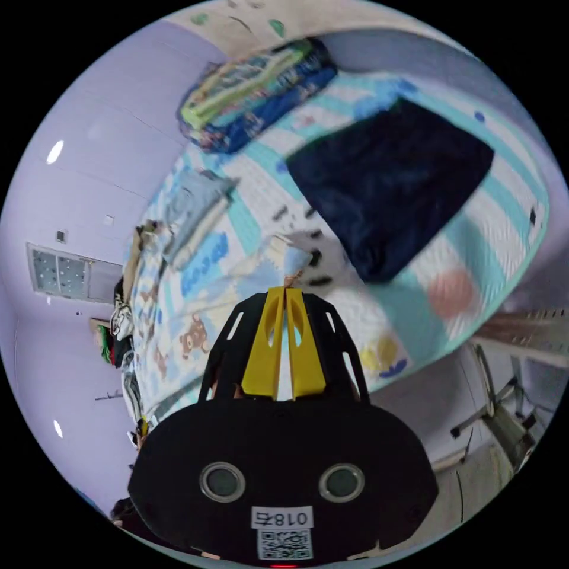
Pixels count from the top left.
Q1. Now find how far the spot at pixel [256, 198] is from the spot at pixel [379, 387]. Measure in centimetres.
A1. 42.8

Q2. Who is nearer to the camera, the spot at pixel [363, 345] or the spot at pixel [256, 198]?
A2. spot at pixel [363, 345]

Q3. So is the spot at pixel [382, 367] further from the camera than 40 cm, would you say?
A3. No

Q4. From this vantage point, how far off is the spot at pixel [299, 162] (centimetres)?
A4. 26.5

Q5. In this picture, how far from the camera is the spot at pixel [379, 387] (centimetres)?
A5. 18.8

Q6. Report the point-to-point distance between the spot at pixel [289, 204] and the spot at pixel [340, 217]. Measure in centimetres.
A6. 12.4

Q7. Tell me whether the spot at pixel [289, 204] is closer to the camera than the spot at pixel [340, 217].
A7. No

